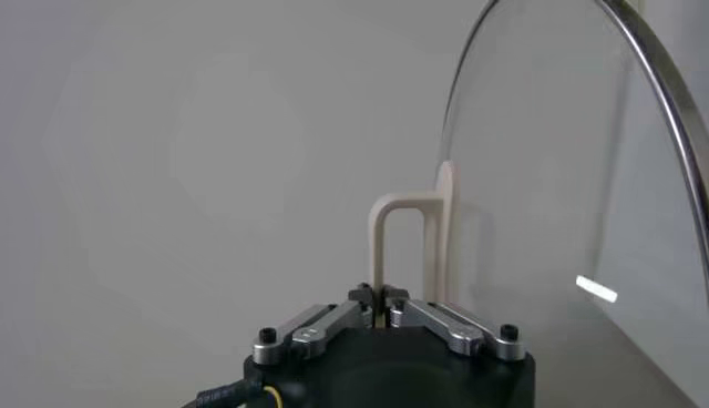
What's the camera depth reading for the spot at (493, 170)? Answer in mm.

538 mm.

Say which is more distant from the camera: the spot at (494, 181) or the spot at (691, 234).

The spot at (494, 181).

How far into the scene is the spot at (581, 138), counting from the camera? Answer in mm.

513 mm.

